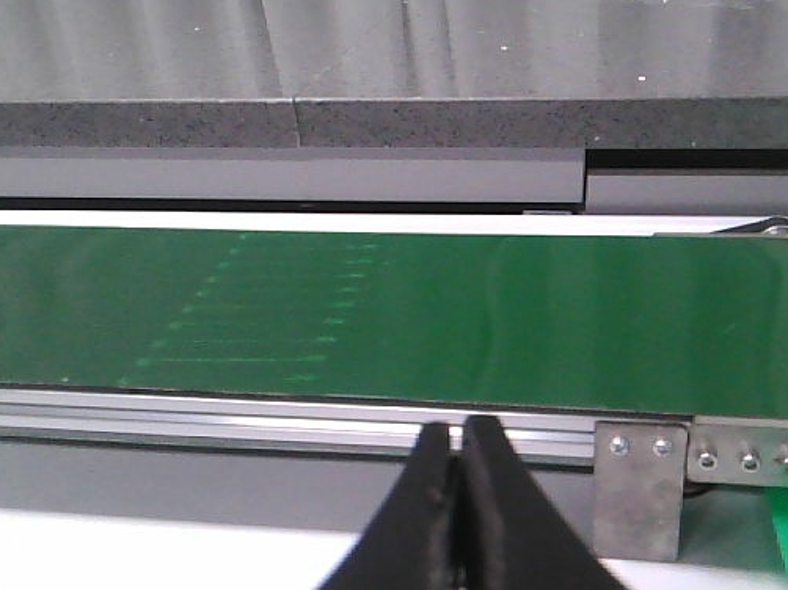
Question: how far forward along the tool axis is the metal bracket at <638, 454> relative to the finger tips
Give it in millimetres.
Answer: About 153mm.

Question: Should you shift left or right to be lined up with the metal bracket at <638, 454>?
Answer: Right.

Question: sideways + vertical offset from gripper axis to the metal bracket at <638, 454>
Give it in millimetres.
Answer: 66mm right, then 99mm down.

